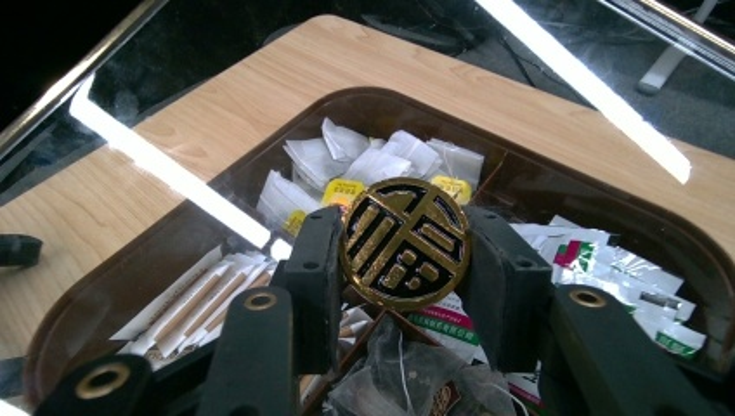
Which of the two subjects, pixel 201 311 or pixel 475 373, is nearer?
pixel 475 373

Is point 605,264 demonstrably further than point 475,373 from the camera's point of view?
Yes

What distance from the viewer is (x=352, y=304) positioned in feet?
0.593

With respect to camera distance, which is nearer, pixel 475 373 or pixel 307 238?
pixel 307 238

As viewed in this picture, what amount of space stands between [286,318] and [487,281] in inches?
1.67

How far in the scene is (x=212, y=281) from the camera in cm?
20.8

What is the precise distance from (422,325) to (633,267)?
116mm

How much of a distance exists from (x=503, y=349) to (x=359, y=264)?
3.6cm

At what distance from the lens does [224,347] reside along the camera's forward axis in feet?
0.184

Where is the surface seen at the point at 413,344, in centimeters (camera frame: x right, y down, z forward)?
(2.1, 6.2, 17.1)

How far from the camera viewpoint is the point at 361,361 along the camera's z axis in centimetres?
16.8

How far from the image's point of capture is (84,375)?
0.054 meters

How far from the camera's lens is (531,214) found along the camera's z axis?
0.808 ft

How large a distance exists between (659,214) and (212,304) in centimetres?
24.4

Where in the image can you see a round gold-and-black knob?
(403, 243)

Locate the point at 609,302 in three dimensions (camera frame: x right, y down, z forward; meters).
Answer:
(0.042, 0.017, 0.065)

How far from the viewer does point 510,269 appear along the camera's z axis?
7.1 centimetres

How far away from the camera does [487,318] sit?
78mm

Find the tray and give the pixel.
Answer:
(522,184)
